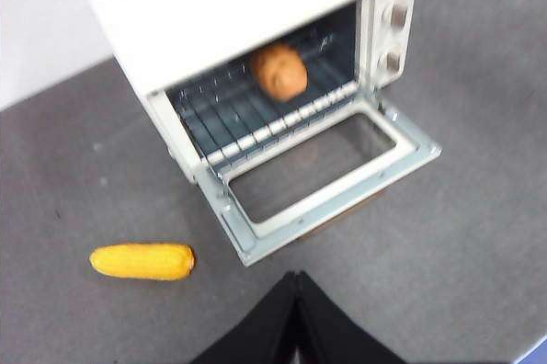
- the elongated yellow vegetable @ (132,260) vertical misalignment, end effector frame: Down 7.0 in.
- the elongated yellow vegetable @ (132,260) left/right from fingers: Left 7.9 in.
